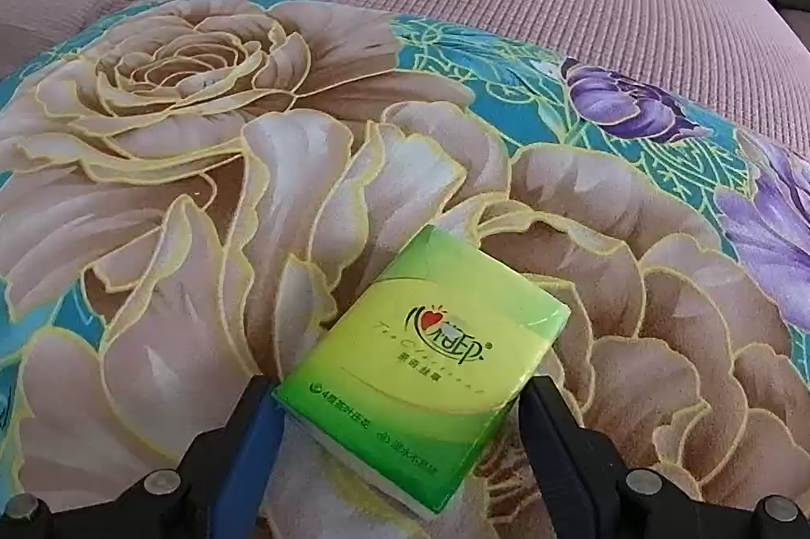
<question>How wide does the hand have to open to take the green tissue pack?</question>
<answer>approximately 45 millimeters</answer>
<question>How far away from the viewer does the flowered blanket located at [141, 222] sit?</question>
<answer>approximately 155 millimeters</answer>
